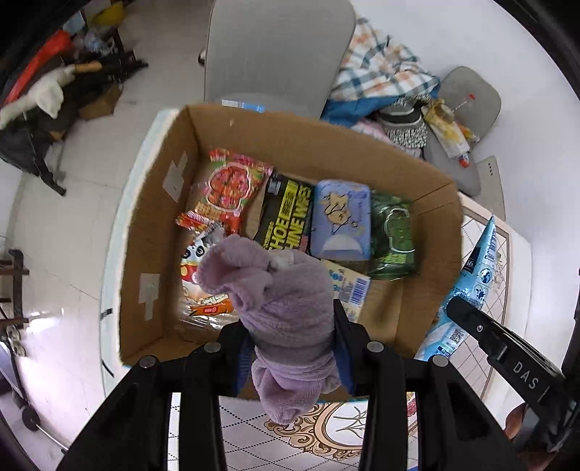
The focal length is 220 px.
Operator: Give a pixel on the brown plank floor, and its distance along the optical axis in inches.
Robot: I'd need a view that shows the brown plank floor, and this one doesn't.
Operator: Locate a cardboard box and estimate the distance from the camera (inches).
Robot: [145, 232], 7 inches
Operator: Where along the depth axis is pixel [111, 266], counting from the camera? Answer in inches.
Robot: Approximately 9 inches
Operator: What's the camera's distance to the bunched purple fleece cloth? Answer in inches.
Robot: Approximately 3 inches
